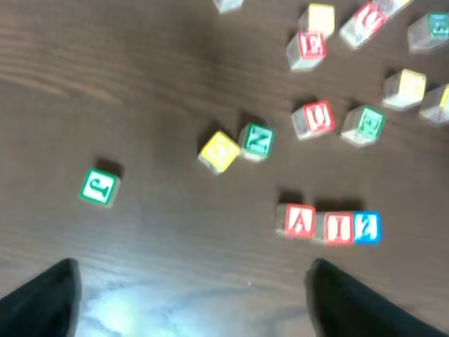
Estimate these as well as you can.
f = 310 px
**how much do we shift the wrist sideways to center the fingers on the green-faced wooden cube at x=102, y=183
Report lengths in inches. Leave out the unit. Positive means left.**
3.3

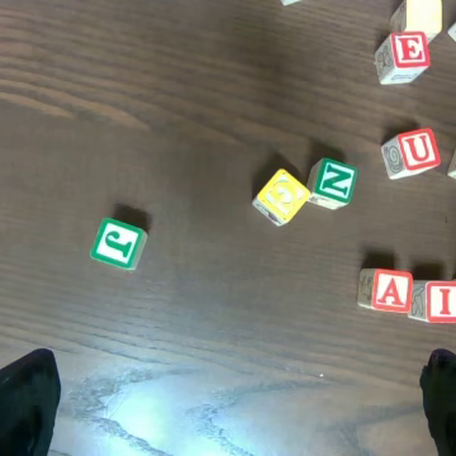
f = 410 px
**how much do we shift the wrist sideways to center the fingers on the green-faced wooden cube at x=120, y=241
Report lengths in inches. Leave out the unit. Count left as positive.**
3.2

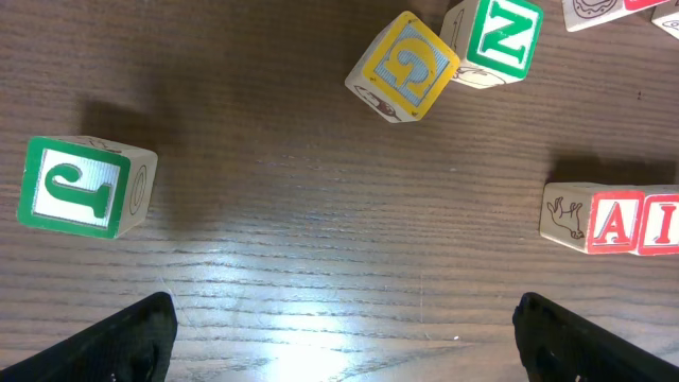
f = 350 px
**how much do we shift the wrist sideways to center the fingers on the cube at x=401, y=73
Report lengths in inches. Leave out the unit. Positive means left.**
-0.9

